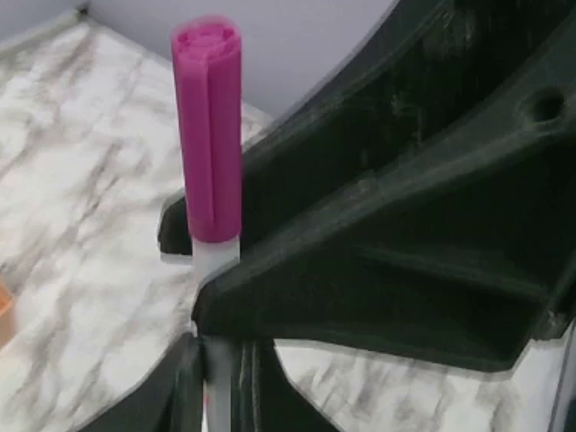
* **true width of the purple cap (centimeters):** 1.1
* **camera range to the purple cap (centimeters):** 10.0
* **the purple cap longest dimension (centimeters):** 4.2
